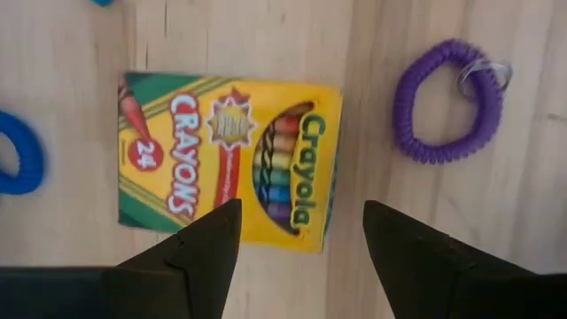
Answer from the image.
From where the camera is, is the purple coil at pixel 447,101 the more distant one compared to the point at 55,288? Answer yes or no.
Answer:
yes
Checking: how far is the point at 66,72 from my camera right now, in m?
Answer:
0.154 m
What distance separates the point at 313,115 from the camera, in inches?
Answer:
4.6 in
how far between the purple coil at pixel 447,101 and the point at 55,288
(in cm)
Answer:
15.0 cm
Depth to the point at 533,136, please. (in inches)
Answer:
5.2 in
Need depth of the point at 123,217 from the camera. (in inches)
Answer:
5.2 in
